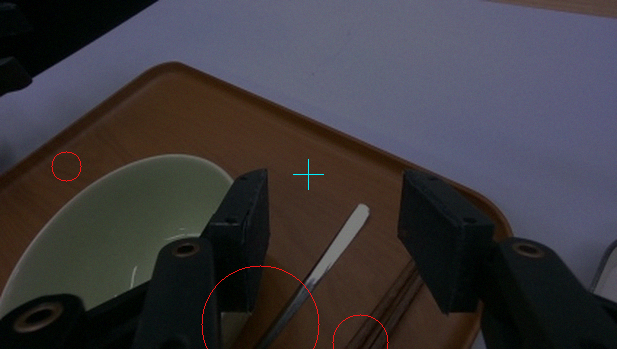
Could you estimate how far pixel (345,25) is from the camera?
13.4 in
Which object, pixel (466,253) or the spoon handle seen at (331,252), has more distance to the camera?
The spoon handle seen at (331,252)
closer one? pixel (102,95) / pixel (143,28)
Pixel (102,95)
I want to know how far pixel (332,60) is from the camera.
12.1 in
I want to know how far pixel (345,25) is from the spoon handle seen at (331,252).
10.2 in
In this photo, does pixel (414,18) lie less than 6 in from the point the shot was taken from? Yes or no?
No
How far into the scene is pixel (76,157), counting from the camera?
11.9 in
